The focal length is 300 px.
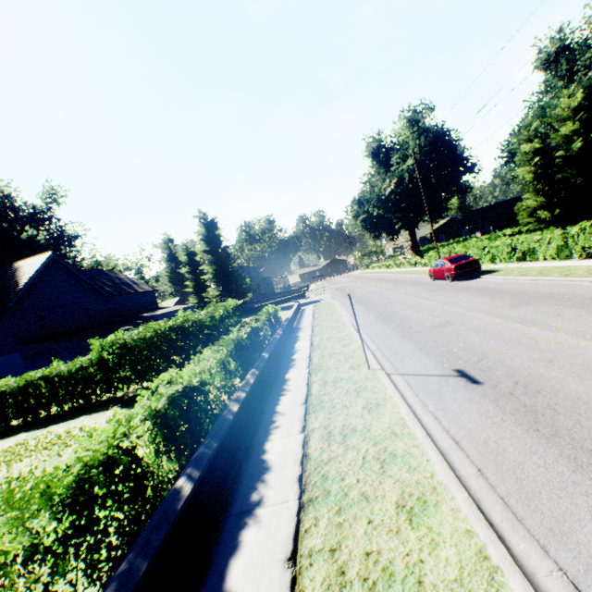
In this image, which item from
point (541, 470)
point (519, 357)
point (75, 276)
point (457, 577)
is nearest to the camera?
point (457, 577)

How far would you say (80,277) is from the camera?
29219 mm

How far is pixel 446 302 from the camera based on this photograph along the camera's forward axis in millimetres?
14523

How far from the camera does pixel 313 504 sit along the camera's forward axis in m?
4.03

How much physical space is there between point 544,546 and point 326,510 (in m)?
2.28

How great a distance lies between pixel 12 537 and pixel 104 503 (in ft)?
3.66

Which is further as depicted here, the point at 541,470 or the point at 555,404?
the point at 555,404

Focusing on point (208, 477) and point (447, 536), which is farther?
point (208, 477)

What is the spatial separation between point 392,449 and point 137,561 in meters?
3.58

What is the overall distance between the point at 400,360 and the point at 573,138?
1464 inches

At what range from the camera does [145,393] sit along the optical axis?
5.84m

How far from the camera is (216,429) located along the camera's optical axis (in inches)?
215

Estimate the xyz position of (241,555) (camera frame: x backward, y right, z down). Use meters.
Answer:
(-3.56, -0.65, 3.12)

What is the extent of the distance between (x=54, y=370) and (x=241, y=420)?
42.8 feet

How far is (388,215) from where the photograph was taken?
50219 mm

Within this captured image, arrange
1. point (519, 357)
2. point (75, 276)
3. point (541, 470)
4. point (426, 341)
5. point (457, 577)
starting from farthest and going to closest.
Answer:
point (75, 276) > point (426, 341) > point (519, 357) > point (541, 470) > point (457, 577)

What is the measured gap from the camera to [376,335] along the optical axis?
477 inches

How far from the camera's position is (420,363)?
8047 millimetres

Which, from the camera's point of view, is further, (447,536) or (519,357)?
(519,357)

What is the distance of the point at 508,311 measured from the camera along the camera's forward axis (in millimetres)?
10328

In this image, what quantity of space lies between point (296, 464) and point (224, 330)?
9.15 meters

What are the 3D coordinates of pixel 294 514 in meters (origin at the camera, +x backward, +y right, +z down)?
(-3.95, -0.02, 2.92)

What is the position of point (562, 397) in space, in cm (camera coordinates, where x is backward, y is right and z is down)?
(-495, 446, 169)
